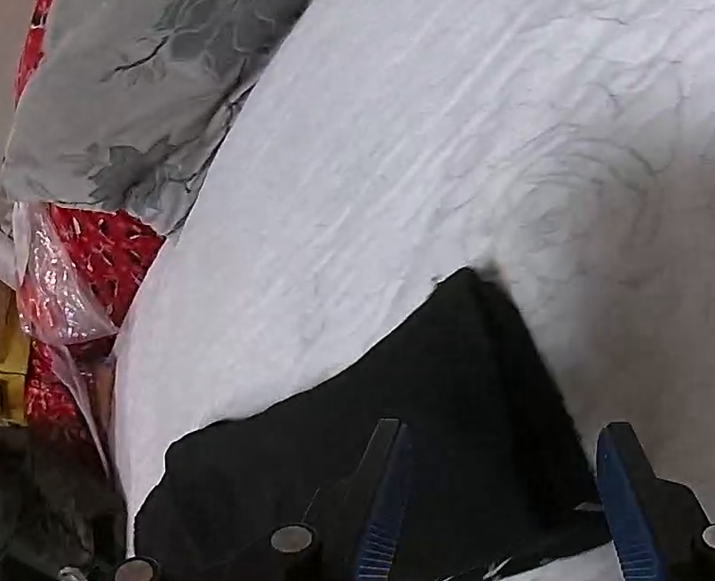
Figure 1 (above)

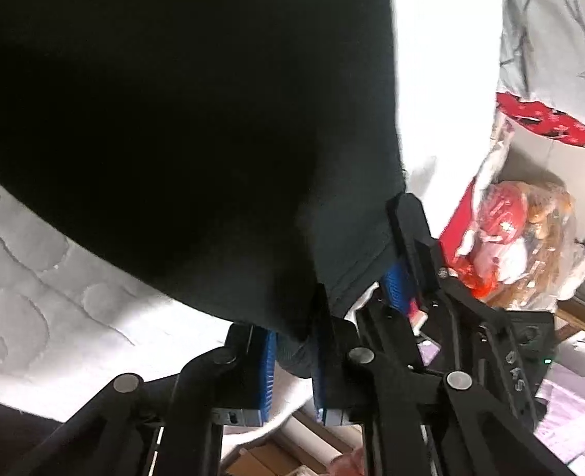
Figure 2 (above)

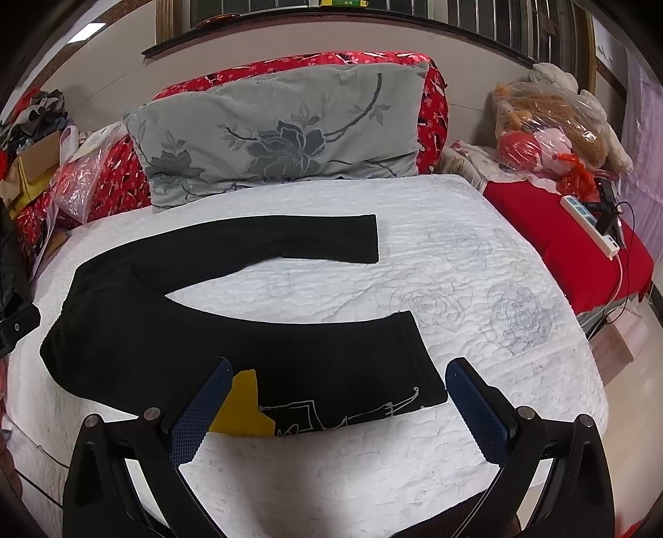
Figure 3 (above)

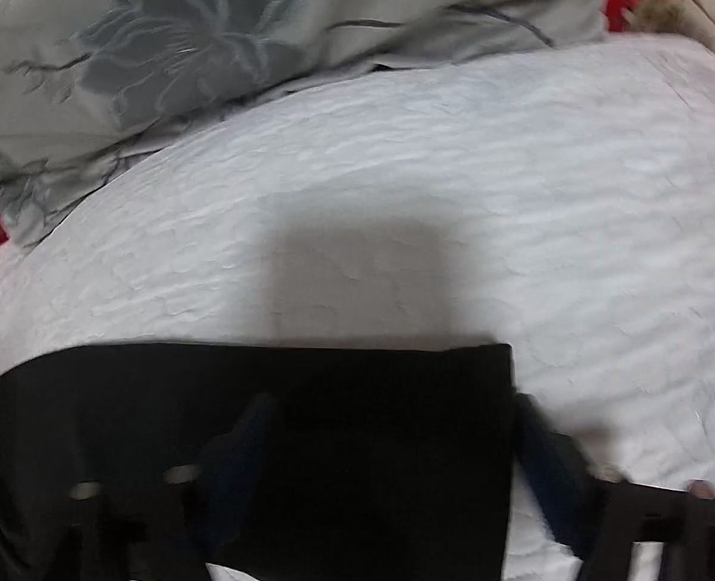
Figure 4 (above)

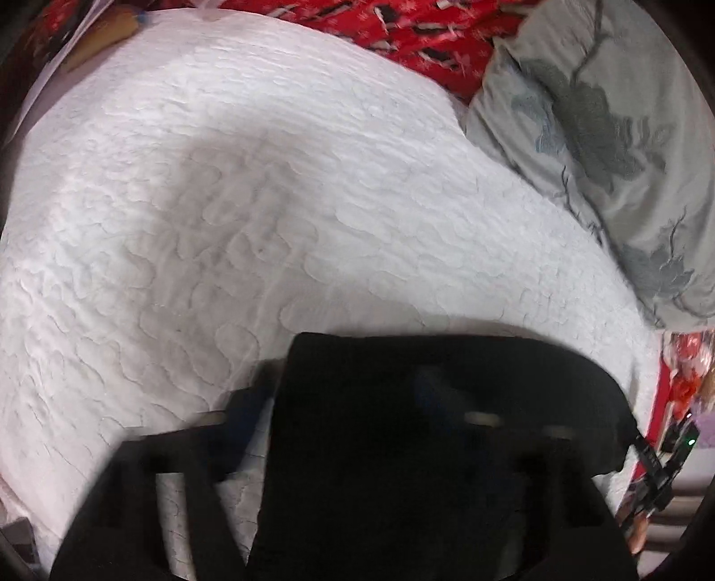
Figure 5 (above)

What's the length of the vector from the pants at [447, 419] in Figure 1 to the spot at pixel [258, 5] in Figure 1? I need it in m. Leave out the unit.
0.421
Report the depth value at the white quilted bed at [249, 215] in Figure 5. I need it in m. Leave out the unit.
0.131
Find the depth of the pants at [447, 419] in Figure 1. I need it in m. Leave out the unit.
0.196
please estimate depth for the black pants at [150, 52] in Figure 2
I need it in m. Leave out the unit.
0.058
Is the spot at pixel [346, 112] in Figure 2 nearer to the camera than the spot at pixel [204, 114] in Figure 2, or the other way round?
spot at pixel [204, 114] in Figure 2
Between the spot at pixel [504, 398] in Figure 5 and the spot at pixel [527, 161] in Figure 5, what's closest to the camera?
spot at pixel [504, 398] in Figure 5
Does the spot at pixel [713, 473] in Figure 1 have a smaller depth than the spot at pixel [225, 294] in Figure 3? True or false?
true
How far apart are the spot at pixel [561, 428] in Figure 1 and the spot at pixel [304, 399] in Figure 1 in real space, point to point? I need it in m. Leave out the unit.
0.158
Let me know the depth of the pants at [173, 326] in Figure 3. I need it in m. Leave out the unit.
0.235
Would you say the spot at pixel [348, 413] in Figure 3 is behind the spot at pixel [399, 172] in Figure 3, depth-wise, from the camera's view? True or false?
false
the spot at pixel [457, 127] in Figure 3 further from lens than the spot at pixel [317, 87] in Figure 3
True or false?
true
